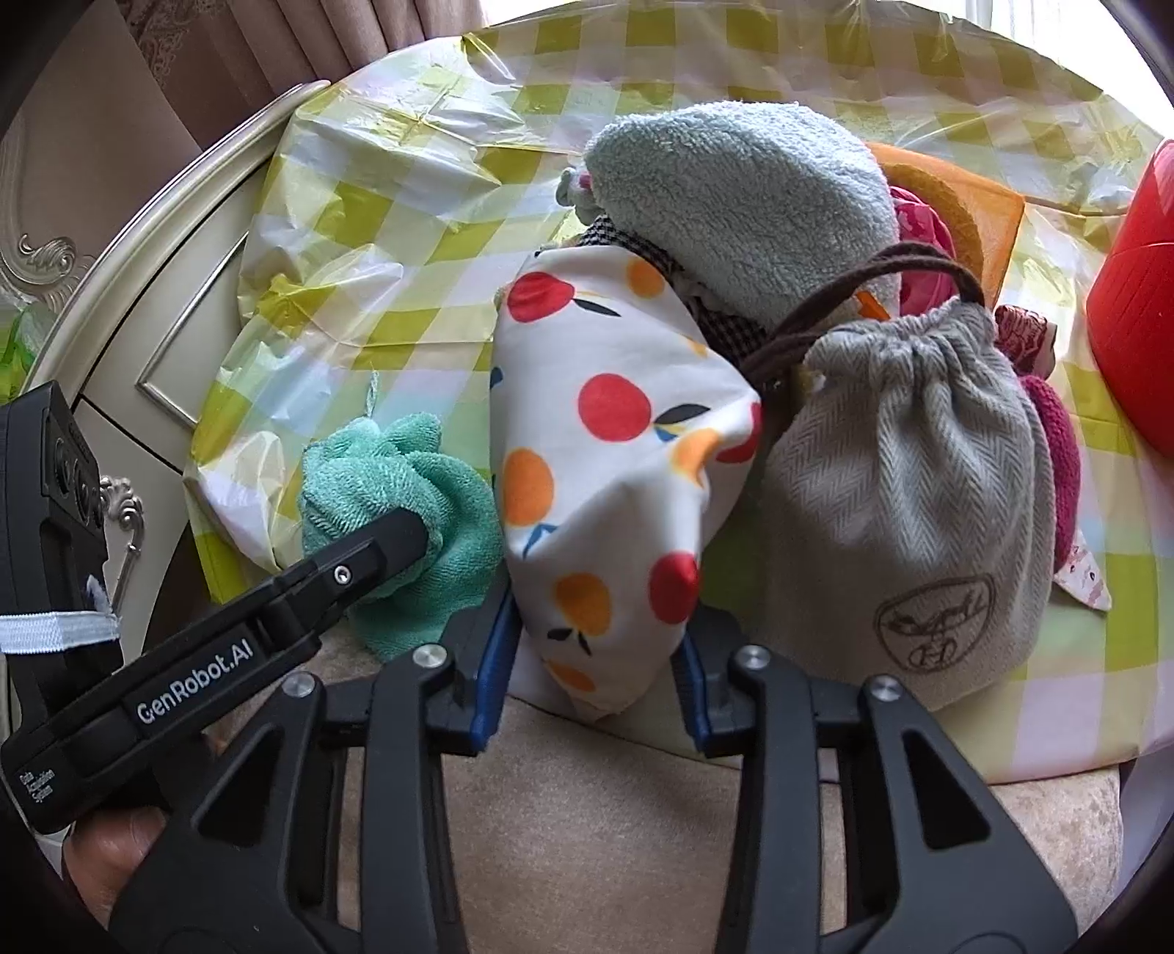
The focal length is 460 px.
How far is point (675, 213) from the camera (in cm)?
11.5
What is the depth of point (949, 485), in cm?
6.8
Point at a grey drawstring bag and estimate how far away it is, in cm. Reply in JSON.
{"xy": [910, 494], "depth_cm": 7.3}
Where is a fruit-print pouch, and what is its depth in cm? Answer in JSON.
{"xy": [621, 432], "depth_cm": 9.1}
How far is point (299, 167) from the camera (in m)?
0.268
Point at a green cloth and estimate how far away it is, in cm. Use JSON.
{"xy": [365, 472], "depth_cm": 14.9}
